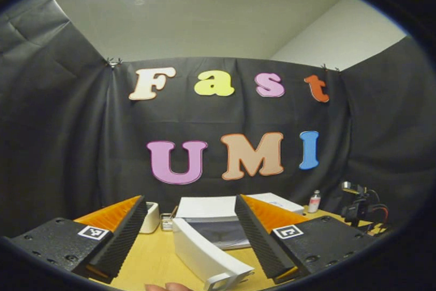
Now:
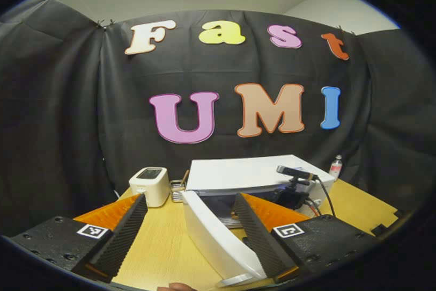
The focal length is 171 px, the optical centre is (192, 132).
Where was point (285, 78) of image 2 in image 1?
[266, 127]
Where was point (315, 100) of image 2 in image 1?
[294, 144]
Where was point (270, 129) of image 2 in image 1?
[251, 173]
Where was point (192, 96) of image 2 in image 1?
[184, 144]
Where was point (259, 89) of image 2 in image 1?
[243, 139]
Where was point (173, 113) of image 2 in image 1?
[167, 157]
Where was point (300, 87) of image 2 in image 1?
[280, 135]
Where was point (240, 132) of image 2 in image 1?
[224, 176]
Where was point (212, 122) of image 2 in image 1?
[200, 167]
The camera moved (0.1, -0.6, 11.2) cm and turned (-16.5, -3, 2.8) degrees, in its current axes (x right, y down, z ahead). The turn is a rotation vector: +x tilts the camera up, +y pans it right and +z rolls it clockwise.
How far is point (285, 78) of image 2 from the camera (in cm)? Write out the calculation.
Match in image 1: (266, 127)
Lens distortion: too large to triangulate
Estimated depth ≈ 73.6 cm
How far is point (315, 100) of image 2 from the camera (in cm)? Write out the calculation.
Match in image 1: (294, 144)
Lens distortion: too large to triangulate
Estimated depth ≈ 70.9 cm
